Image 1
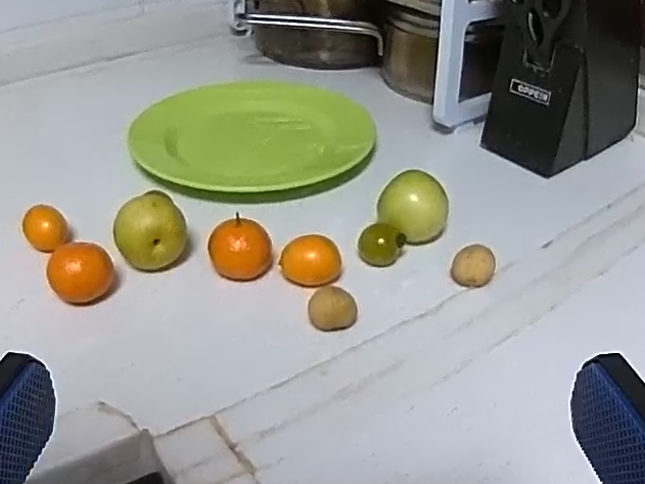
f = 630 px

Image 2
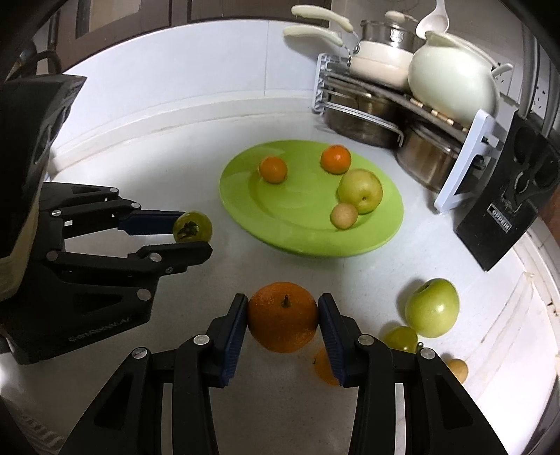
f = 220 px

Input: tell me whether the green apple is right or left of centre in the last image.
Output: right
